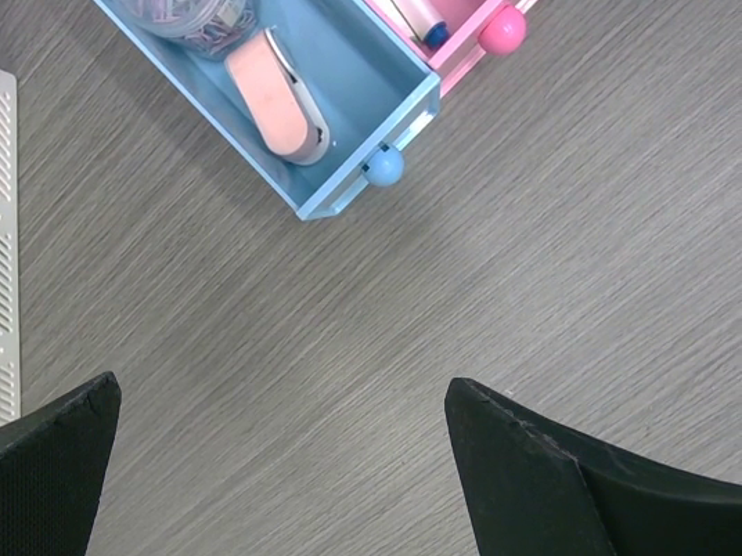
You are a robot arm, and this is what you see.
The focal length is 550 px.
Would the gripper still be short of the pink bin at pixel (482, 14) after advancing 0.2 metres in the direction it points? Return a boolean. false
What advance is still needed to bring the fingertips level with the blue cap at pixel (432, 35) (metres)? 0.183
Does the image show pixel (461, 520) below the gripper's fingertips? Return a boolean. true
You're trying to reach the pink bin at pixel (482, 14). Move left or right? right
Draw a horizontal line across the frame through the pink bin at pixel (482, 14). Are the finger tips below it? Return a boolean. true
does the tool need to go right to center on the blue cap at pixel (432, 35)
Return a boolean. true
